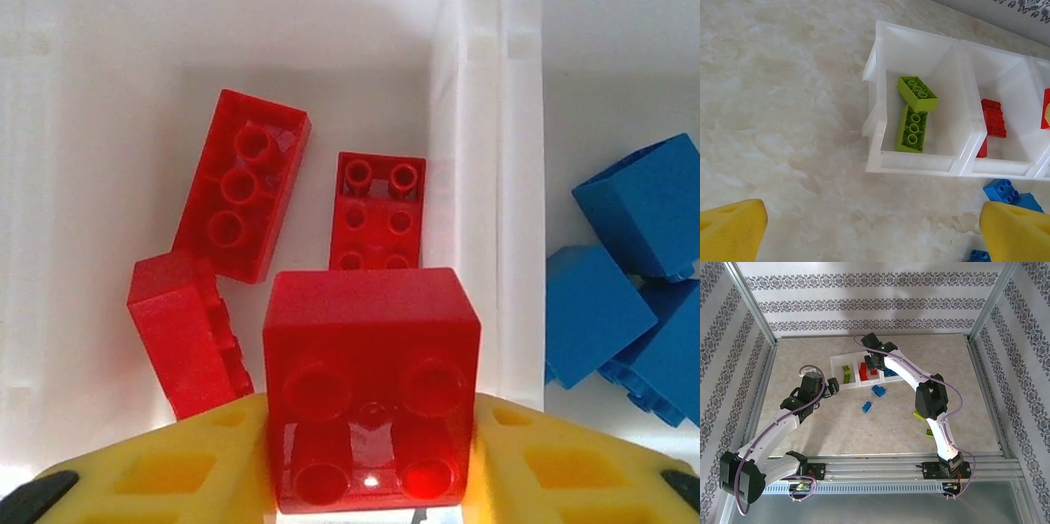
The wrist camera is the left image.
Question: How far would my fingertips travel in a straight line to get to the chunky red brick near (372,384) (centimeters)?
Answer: 2 centimeters

